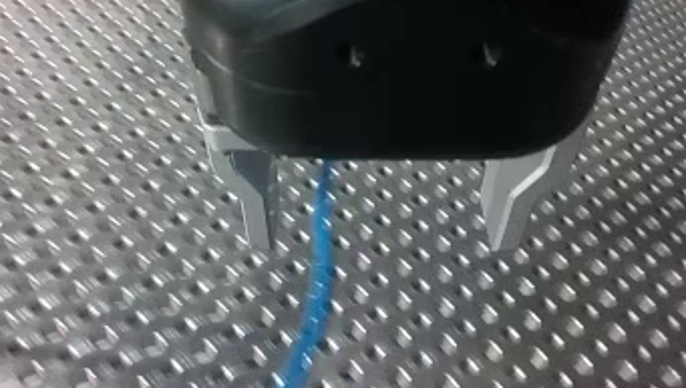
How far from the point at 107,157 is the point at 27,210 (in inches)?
1.93

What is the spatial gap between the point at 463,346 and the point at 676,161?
8.44 inches

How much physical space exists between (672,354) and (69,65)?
0.367 metres

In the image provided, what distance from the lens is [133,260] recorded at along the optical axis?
0.907ft

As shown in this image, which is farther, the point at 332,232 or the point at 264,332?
the point at 332,232

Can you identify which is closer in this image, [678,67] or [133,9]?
[133,9]

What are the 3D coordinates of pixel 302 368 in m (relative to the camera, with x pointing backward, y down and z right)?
(-0.247, 0.071, -0.016)

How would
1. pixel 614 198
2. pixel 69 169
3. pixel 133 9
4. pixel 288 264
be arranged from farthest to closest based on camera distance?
1. pixel 133 9
2. pixel 614 198
3. pixel 69 169
4. pixel 288 264

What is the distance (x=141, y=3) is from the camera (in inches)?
17.55

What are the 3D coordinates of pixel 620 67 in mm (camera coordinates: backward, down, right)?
(-464, -95, 208)

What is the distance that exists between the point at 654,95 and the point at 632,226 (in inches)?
5.97

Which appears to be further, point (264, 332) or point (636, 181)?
point (636, 181)

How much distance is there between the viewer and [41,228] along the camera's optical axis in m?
0.283

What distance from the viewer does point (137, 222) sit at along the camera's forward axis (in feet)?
0.959

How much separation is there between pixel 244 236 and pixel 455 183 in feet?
0.408

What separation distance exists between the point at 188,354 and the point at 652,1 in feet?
1.726

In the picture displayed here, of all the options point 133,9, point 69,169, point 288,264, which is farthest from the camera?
point 133,9

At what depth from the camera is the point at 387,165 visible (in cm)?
34.7

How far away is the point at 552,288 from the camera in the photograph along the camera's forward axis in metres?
0.295

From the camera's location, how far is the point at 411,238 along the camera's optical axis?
1.011 feet

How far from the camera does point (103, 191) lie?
304mm

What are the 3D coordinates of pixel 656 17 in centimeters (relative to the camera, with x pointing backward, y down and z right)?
(-53.9, -15.4, 27.3)

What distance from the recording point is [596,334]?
27.9 cm
